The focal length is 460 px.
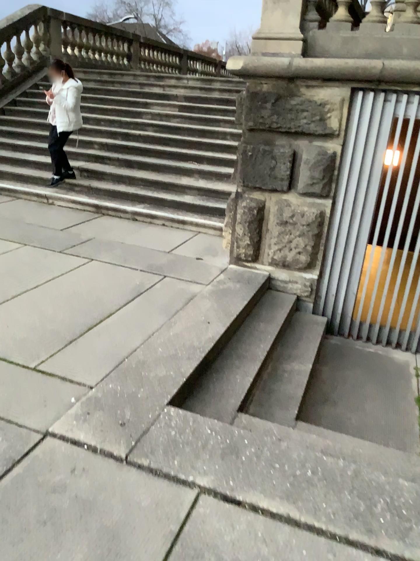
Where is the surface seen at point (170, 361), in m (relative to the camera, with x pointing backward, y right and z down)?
(-2.75, -0.23, 0.52)

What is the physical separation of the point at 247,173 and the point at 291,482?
275 centimetres

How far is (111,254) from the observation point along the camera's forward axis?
14.6 ft

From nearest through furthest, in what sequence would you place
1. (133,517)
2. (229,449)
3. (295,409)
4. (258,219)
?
(133,517)
(229,449)
(295,409)
(258,219)

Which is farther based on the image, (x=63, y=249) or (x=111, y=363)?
(x=63, y=249)

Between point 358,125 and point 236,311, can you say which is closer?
point 236,311

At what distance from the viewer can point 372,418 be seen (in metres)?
3.21

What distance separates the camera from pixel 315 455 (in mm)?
2096

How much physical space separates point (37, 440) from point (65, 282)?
1837 millimetres

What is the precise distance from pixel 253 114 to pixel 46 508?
3.25 meters

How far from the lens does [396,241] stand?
3.88 metres

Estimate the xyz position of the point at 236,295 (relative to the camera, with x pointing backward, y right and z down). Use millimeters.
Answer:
(-3762, 220, 174)

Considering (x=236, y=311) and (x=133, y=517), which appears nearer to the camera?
(x=133, y=517)

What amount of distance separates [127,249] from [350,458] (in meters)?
3.06

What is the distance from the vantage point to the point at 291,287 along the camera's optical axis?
13.9ft

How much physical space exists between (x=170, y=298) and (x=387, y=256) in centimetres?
188

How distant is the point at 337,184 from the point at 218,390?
2.13 meters

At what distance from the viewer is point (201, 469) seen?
1964mm

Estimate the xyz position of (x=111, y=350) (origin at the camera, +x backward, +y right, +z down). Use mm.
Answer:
(-2812, -591, 462)

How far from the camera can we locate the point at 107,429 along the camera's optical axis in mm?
2146

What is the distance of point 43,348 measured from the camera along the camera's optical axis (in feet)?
9.10

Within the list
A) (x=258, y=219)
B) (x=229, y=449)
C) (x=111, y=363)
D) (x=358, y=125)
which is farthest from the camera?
(x=258, y=219)

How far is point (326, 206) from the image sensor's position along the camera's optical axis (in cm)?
394
